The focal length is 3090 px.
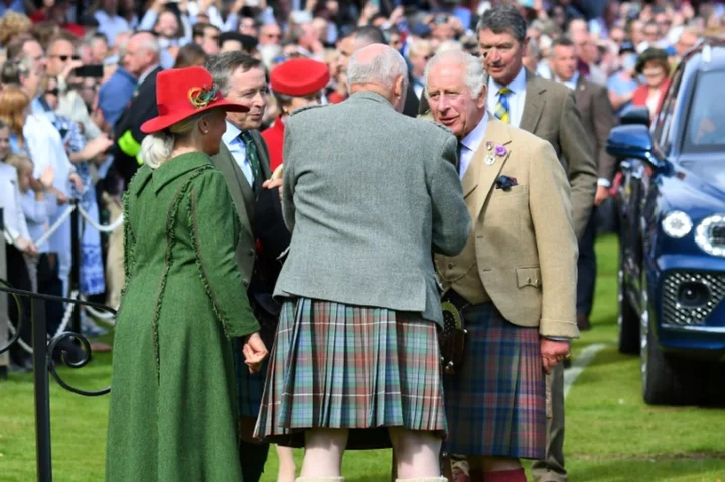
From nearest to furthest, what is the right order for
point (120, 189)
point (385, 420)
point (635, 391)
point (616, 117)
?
point (385, 420), point (635, 391), point (120, 189), point (616, 117)

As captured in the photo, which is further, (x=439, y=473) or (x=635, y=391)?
(x=635, y=391)

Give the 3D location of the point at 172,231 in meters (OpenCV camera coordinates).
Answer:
(-0.70, -0.03, 11.38)

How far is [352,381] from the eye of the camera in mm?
11047

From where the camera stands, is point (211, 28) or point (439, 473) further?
point (211, 28)

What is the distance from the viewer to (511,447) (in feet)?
40.3

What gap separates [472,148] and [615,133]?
705 cm

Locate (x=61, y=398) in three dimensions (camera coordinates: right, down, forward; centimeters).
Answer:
(-200, 105, 2058)

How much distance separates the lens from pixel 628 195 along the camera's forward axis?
23375 millimetres

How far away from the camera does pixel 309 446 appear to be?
1127 centimetres

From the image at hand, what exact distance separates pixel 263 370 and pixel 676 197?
6.01m

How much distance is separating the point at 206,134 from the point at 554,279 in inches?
60.5

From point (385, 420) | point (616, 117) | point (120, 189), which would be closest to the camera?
point (385, 420)

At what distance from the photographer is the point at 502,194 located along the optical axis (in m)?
12.4

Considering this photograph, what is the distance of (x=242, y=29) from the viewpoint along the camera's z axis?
38812mm

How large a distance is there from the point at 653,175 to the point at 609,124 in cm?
633

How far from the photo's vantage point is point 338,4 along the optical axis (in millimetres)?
54062

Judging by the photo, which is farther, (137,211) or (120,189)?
(120,189)

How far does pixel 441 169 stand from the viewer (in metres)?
11.1

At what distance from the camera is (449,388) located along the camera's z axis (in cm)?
1251

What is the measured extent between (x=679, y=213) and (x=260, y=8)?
84.9 feet

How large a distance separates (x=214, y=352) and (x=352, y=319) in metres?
0.76

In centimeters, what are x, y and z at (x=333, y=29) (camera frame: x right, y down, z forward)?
(-47, -344, 5034)
